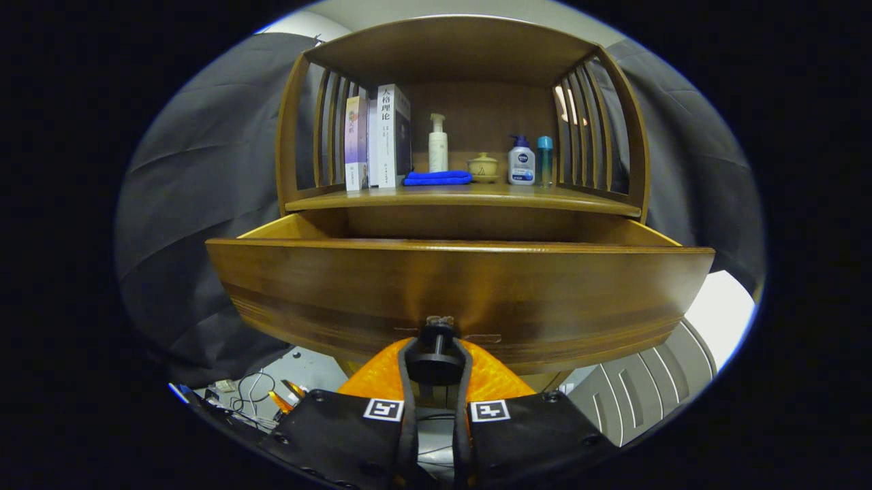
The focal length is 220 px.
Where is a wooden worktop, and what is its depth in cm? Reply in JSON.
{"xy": [463, 199], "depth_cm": 25.2}
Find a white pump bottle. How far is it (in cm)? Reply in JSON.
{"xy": [438, 143], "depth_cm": 43.7}
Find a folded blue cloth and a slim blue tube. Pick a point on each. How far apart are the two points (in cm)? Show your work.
Folded blue cloth: at (438, 179), depth ≈ 41.4 cm
Slim blue tube: at (544, 160), depth ≈ 43.3 cm
Difference in the image plane ≈ 25.6 cm
Depth difference = 43.3 − 41.4 = 1.9 cm
Total distance = √(difference in the image plane² + depth difference²) = √(25.6² + 1.9²) = 25.7 cm
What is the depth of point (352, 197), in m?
0.285
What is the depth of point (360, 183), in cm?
39.9
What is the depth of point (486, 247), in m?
0.124
